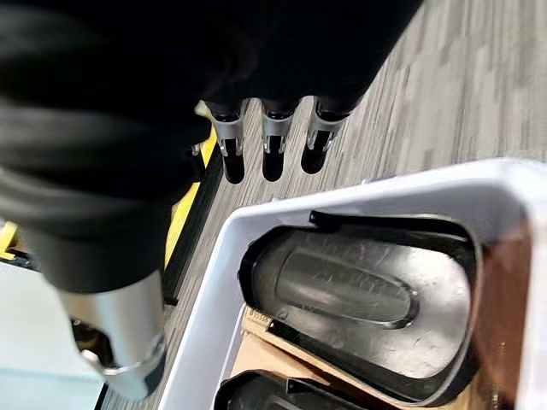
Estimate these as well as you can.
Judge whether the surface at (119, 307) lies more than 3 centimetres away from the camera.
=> yes
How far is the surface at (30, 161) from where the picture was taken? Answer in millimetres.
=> around 48 millimetres
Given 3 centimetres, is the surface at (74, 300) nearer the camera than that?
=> no
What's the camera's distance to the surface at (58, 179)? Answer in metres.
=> around 0.05 metres
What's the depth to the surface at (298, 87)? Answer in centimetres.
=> around 9 centimetres
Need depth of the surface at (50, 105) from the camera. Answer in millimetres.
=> around 45 millimetres
